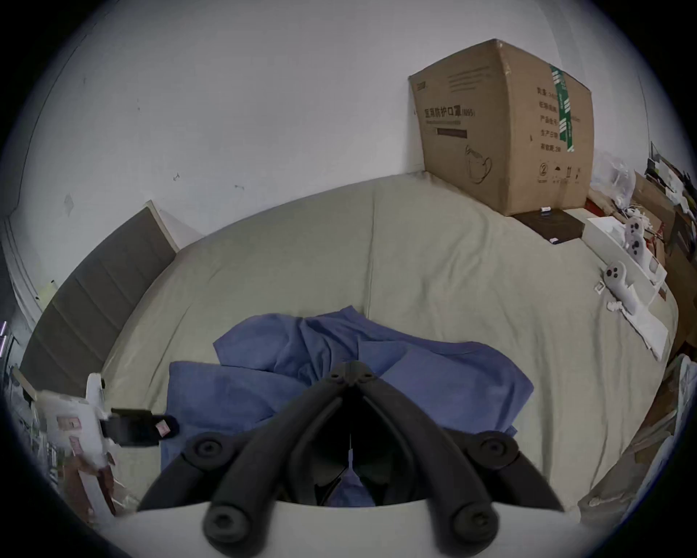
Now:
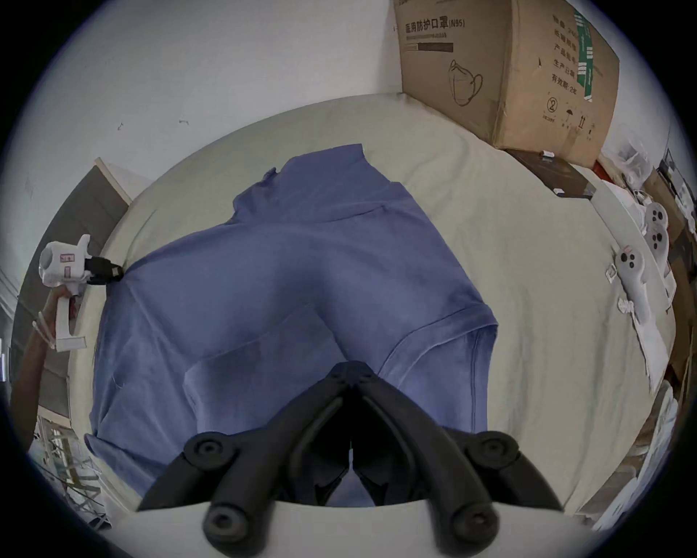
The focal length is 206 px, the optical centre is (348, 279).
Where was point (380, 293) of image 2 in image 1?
[452, 325]
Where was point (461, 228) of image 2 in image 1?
[490, 283]
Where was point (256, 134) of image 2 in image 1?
[312, 210]
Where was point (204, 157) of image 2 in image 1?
[263, 224]
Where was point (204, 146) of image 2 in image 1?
[256, 213]
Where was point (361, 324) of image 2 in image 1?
[444, 343]
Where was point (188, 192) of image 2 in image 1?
[262, 255]
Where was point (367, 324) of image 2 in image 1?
[447, 342]
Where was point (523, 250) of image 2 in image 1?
[530, 289]
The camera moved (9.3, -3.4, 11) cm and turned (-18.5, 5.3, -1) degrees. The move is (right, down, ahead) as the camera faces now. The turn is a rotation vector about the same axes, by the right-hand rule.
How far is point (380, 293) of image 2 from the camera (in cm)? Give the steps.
Match in image 1: (452, 325)
Lens distortion: too large to triangulate
Depth by eye ≈ 17.3 cm
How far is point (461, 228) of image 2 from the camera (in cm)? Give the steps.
Match in image 1: (490, 283)
Lens distortion: too large to triangulate
Depth by eye ≈ 19.7 cm
